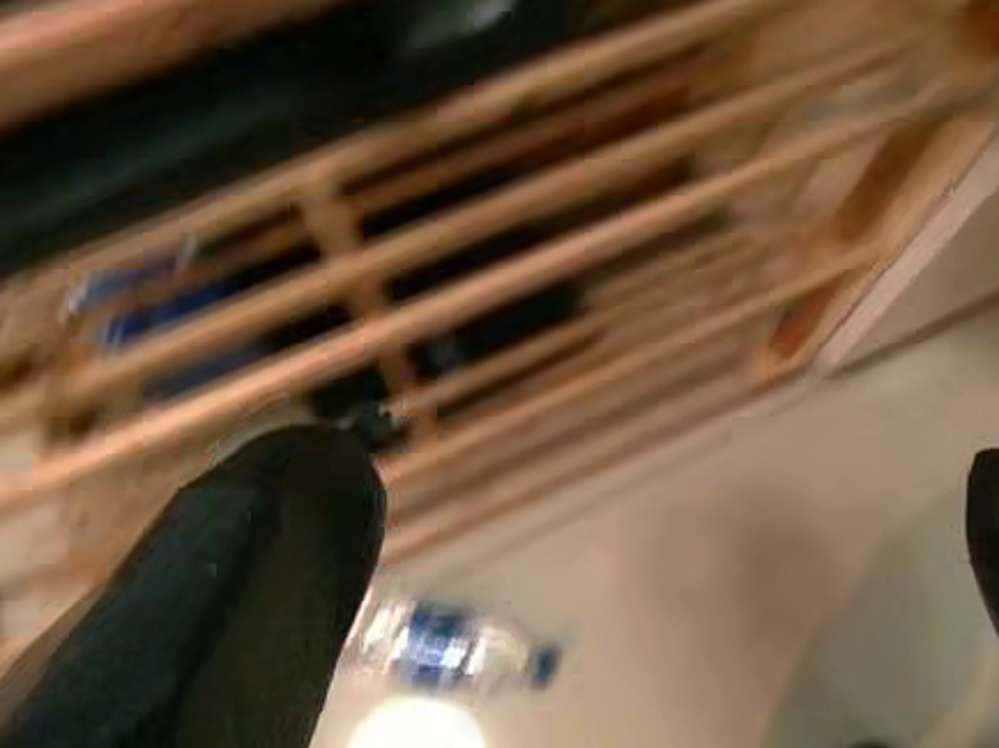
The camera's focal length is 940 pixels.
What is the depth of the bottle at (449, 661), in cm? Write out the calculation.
True span ≈ 6.5 cm
Opposite edges: (443, 691), (461, 608)
Span in the image = sqrt((461 - 443)^2 + (691 - 608)^2) = 85 px
Depth = focal length * true span / span in the image = 940 * 6.5 / 85 = 71.9 cm
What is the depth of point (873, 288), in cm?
66.1
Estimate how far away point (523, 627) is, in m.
0.754
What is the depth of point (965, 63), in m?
0.400
